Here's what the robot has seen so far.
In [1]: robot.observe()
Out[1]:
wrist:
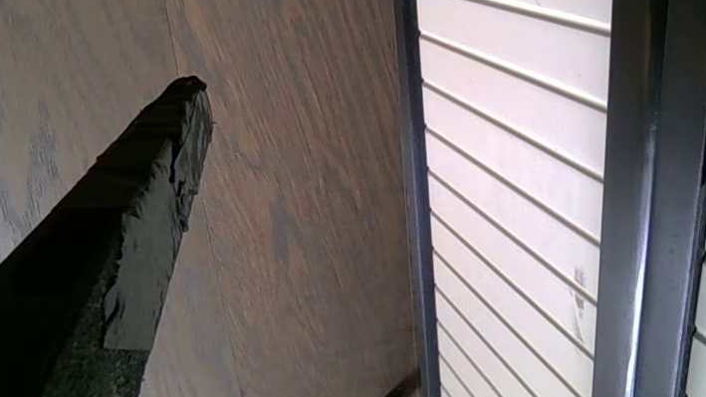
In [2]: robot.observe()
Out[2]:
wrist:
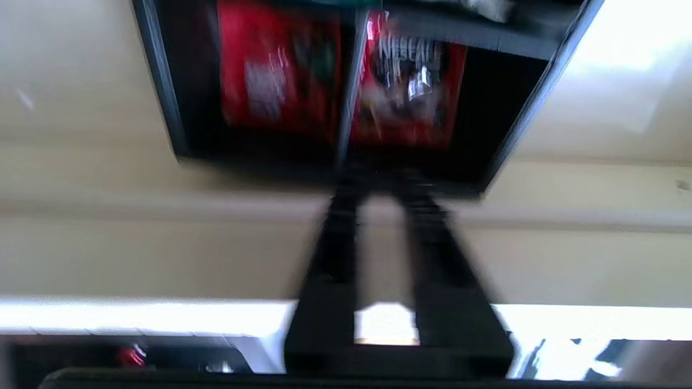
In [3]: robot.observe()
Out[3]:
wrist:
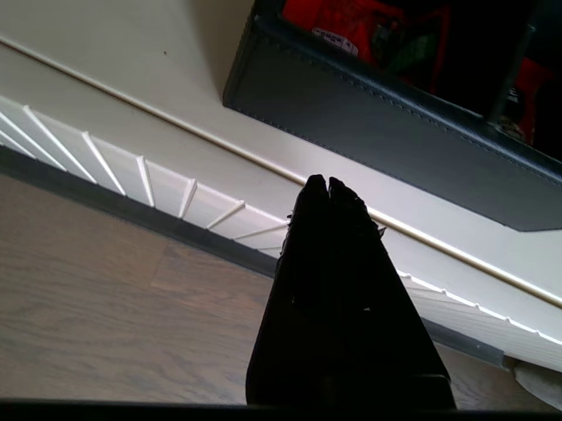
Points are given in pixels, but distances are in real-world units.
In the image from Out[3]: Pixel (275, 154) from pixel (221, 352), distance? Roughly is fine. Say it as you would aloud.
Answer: Forty-seven centimetres
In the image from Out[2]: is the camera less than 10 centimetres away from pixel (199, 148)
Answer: Nope
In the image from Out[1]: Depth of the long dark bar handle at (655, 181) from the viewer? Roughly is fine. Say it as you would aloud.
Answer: Thirteen centimetres
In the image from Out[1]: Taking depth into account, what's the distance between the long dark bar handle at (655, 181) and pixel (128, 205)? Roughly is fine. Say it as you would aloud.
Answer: Ten centimetres
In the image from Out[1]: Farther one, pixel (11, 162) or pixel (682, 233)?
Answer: Pixel (11, 162)
